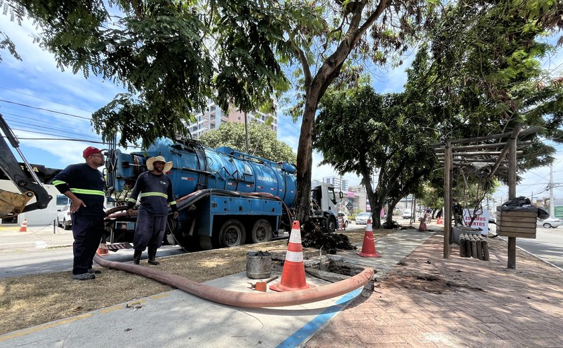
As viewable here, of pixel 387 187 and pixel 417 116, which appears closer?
pixel 417 116

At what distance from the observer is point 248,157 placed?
10250 millimetres

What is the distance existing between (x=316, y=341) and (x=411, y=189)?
2058 centimetres

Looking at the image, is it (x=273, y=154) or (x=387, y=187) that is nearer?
(x=387, y=187)

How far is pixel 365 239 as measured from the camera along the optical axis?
6945 mm

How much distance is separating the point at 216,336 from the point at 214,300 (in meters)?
0.74

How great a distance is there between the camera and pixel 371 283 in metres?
4.50

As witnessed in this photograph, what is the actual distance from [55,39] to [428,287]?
21.4ft

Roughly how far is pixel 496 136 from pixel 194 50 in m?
7.11

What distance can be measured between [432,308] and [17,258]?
892cm

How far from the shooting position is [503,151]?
7539 mm

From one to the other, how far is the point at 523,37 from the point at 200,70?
30.4ft

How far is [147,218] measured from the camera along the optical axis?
4.89 meters

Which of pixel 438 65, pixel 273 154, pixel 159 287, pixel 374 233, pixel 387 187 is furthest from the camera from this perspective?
pixel 273 154

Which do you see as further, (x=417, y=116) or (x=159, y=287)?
(x=417, y=116)

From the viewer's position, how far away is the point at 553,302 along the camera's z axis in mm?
4078

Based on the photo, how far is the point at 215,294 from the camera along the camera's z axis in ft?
10.7

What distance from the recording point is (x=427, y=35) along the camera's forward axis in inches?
344

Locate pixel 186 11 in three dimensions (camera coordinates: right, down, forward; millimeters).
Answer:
(-1747, -3006, 5332)

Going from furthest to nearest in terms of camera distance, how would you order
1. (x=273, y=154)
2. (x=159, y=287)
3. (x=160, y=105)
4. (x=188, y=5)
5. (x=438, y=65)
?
(x=273, y=154) > (x=438, y=65) > (x=188, y=5) > (x=160, y=105) > (x=159, y=287)

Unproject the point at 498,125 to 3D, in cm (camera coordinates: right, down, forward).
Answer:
(973, -217, 1295)

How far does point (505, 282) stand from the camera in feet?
17.1

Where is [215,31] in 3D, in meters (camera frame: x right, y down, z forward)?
(-1.13, -2.46, 4.97)
